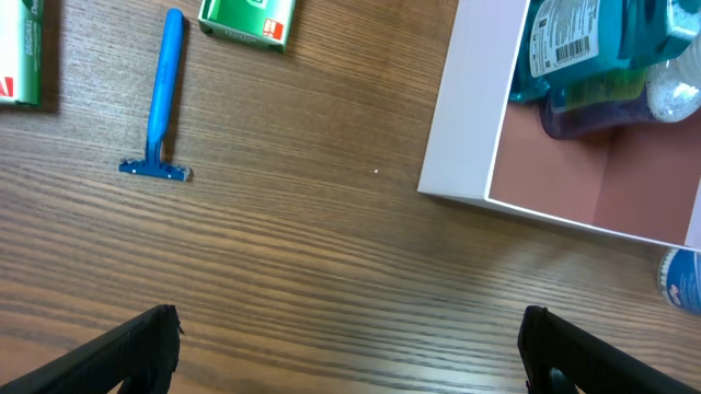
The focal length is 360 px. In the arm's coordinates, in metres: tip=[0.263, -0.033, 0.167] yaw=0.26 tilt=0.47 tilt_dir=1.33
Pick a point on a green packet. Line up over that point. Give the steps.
Green packet: at (23, 85)
Spot straight below the gripper: (293, 229)
Gap right in the picture ≈ -0.160 m
Gap up in the picture ≈ 0.092 m
Picture right, in the arm's axes = (cos(yaw), sin(yaw)) = (cos(0.26), sin(0.26)) = (0.966, 0.257)
Picture up, in the arm's axes = (-sin(yaw), cos(yaw)) = (-0.257, 0.966)
Move = gap right × picture right + gap up × picture up = -0.160 × (0.966, 0.257) + 0.092 × (-0.257, 0.966) = (-0.178, 0.048) m
Target = tip + move = (0.263, -0.033) + (-0.178, 0.048) = (0.085, 0.015) m
Length of the move = √((-0.178)² + 0.048²) = 0.184 m
Already lined up (within 0.02 m)? 0.184 ≥ 0.02, so no
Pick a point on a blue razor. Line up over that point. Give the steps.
Blue razor: at (149, 167)
Spot straight below the gripper: (293, 229)
Gap right in the picture ≈ -0.098 m
Gap up in the picture ≈ 0.046 m
Picture right, in the arm's axes = (cos(yaw), sin(yaw)) = (cos(0.26), sin(0.26)) = (0.966, 0.257)
Picture up, in the arm's axes = (-sin(yaw), cos(yaw)) = (-0.257, 0.966)
Move = gap right × picture right + gap up × picture up = -0.098 × (0.966, 0.257) + 0.046 × (-0.257, 0.966) = (-0.106, 0.019) m
Target = tip + move = (0.263, -0.033) + (-0.106, 0.019) = (0.157, -0.014) m
Length of the move = √((-0.106)² + 0.019²) = 0.108 m
Already lined up (within 0.02 m)? 0.108 ≥ 0.02, so no
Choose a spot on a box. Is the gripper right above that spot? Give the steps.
Box: at (252, 22)
Spot straight below the gripper: (293, 229)
Gap right in the picture ≈ -0.029 m
Gap up in the picture ≈ 0.141 m
Picture right, in the arm's axes = (cos(yaw), sin(yaw)) = (cos(0.26), sin(0.26)) = (0.966, 0.257)
Picture up, in the arm's axes = (-sin(yaw), cos(yaw)) = (-0.257, 0.966)
Move = gap right × picture right + gap up × picture up = -0.029 × (0.966, 0.257) + 0.141 × (-0.257, 0.966) = (-0.064, 0.129) m
Target = tip + move = (0.263, -0.033) + (-0.064, 0.129) = (0.199, 0.096) m
Length of the move = √((-0.064)² + 0.129²) = 0.144 m
Lined up (within 0.02 m)? 0.144 ≥ 0.02, so no
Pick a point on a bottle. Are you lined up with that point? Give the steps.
Bottle: at (651, 94)
Spot straight below the gripper: (293, 229)
Gap right in the picture ≈ 0.220 m
Gap up in the picture ≈ 0.095 m
Picture right, in the arm's axes = (cos(yaw), sin(yaw)) = (cos(0.26), sin(0.26)) = (0.966, 0.257)
Picture up, in the arm's axes = (-sin(yaw), cos(yaw)) = (-0.257, 0.966)
Move = gap right × picture right + gap up × picture up = 0.220 × (0.966, 0.257) + 0.095 × (-0.257, 0.966) = (0.188, 0.148) m
Target = tip + move = (0.263, -0.033) + (0.188, 0.148) = (0.451, 0.115) m
Length of the move = √(0.188² + 0.148²) = 0.239 m
Lined up (within 0.02 m)? 0.239 ≥ 0.02, so no
